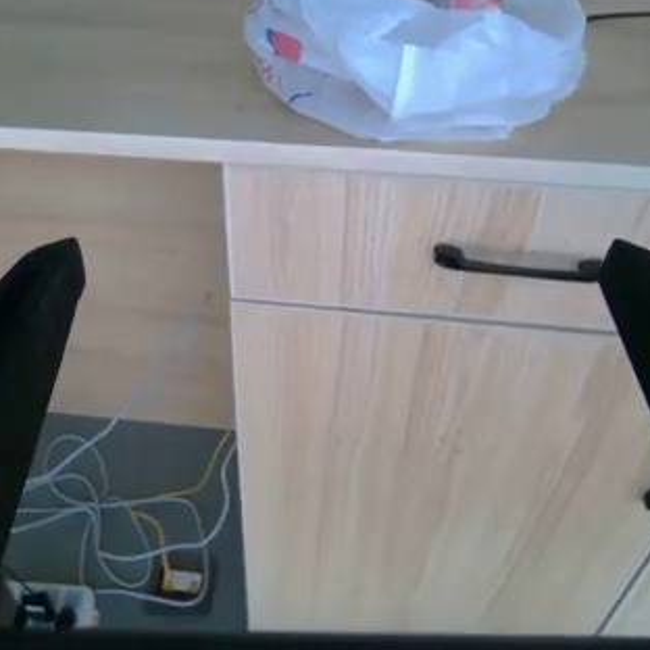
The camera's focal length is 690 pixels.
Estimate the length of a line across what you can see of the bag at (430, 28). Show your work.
Real size ~ 21.8 cm
Opposite edges: (244, 32), (584, 25)
Apparent size = sqrt((584 - 244)**2 + (32 - 25)**2) = 340 px
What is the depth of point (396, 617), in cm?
80.6
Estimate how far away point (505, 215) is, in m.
0.45
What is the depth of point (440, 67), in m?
0.37
